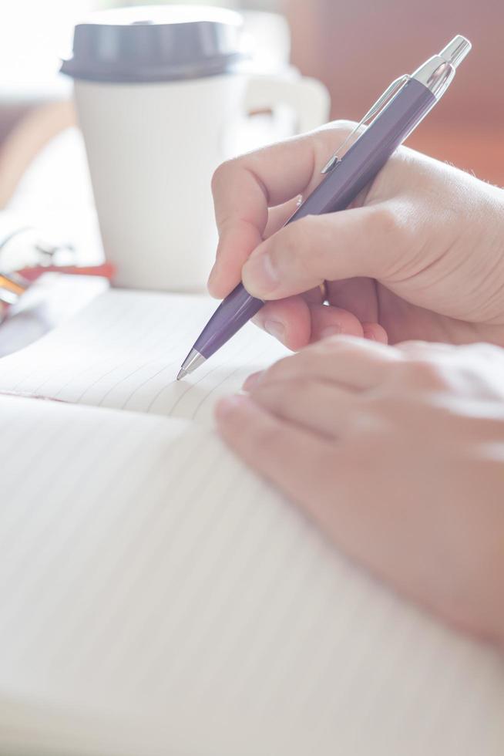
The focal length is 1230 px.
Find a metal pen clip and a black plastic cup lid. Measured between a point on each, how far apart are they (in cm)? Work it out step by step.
Metal pen clip: pixel (366, 118), depth ≈ 41.9 cm
Black plastic cup lid: pixel (156, 44), depth ≈ 48.8 cm
Difference in the image plane ≈ 8.8 cm
Depth difference = 48.8 - 41.9 = 6.9 cm
Distance = sqrt(difference in the image plane^2 + depth difference^2) = sqrt(8.8^2 + 6.9^2) = 11.2 cm
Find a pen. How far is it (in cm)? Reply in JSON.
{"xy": [345, 176], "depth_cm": 40.6}
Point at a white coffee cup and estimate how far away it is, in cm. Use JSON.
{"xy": [169, 131], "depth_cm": 50.5}
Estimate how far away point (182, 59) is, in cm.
48.9
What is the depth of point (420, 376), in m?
0.32
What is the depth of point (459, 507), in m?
0.30
